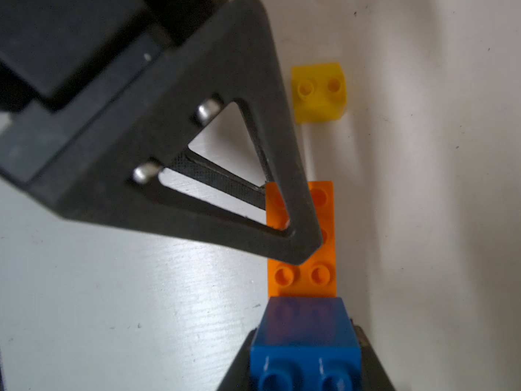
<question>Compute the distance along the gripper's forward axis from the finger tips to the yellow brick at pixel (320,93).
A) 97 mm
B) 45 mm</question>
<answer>A)</answer>
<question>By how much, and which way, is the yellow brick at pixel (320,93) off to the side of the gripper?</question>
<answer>13 mm right.</answer>
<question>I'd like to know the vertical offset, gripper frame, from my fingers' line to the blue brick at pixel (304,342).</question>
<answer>20 mm up.</answer>
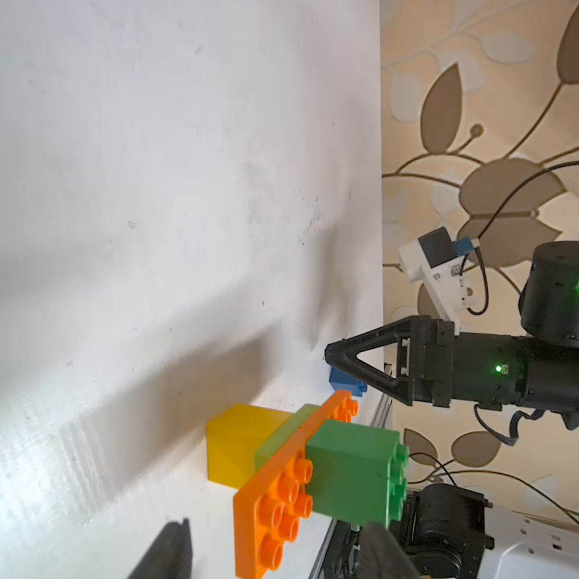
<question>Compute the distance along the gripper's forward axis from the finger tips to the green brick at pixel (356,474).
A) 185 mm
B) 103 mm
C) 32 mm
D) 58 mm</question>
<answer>D)</answer>
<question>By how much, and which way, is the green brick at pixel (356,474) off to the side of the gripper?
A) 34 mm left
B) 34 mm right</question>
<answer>B)</answer>
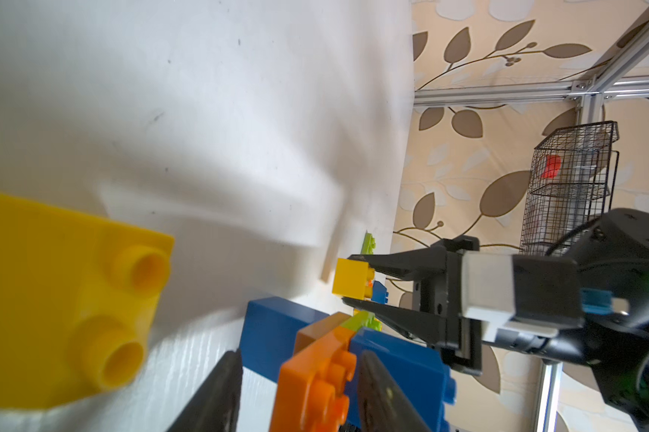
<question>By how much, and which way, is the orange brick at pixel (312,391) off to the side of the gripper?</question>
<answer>3 mm right.</answer>
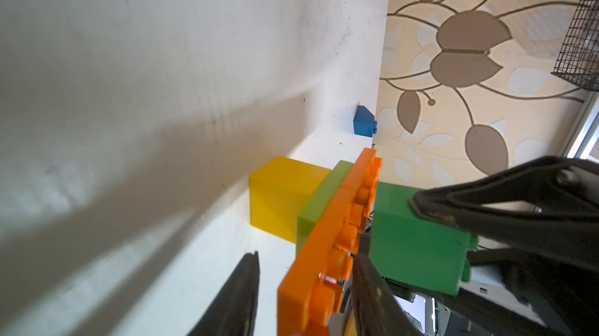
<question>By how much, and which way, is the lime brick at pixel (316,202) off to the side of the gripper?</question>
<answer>5 mm right.</answer>
